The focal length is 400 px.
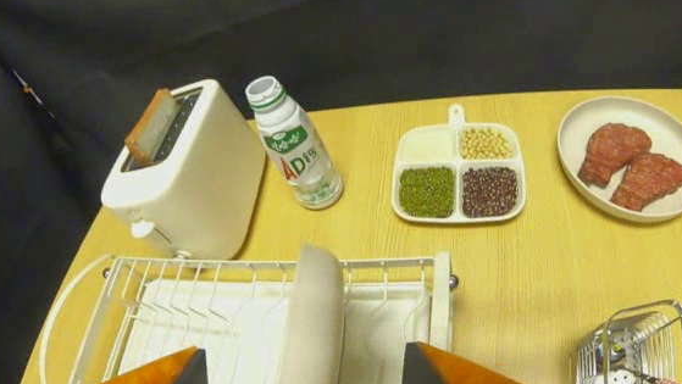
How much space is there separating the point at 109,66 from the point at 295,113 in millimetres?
510

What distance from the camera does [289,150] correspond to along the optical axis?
1.349 ft

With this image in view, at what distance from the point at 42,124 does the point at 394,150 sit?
80.8cm

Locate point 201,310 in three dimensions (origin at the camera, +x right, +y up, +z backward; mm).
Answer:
(-163, -161, -433)

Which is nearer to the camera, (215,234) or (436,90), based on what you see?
(215,234)

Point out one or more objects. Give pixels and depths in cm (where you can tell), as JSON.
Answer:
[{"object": "wire basket", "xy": [632, 356]}, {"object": "plate", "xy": [304, 363]}, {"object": "toaster", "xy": [184, 171], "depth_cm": 38.7}, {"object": "dish rack", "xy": [105, 327]}]

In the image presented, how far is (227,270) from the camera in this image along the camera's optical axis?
1.529ft

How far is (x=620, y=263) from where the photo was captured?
0.336 m

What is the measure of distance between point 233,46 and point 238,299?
47.3 cm

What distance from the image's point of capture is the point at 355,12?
56.6 centimetres

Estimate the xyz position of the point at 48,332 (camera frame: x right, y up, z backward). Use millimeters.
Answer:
(-447, -250, -458)

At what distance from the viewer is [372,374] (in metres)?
0.332

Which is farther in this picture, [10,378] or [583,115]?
[10,378]

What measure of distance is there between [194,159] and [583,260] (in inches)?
16.85

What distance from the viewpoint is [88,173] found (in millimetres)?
881

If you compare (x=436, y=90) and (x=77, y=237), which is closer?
(x=436, y=90)

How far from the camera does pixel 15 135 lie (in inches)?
25.90

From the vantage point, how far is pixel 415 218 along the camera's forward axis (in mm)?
435
